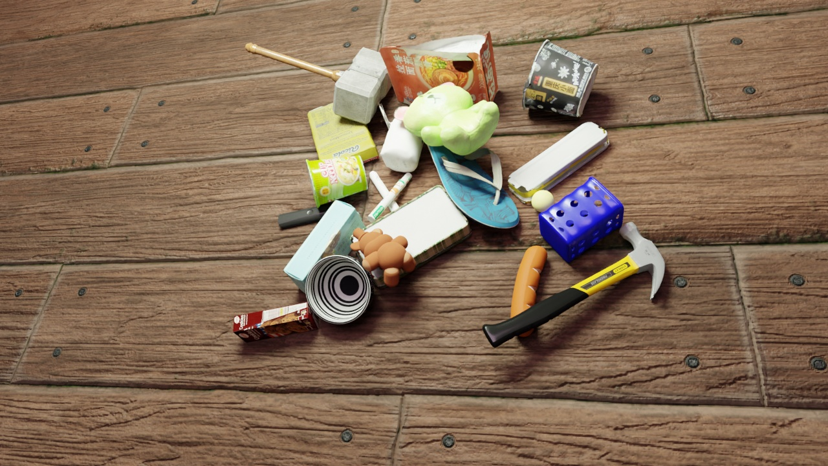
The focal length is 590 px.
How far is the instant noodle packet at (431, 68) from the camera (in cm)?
121.7
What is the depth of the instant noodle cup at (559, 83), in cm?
115.7
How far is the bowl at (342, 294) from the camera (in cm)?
105.7
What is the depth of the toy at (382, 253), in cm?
103.9
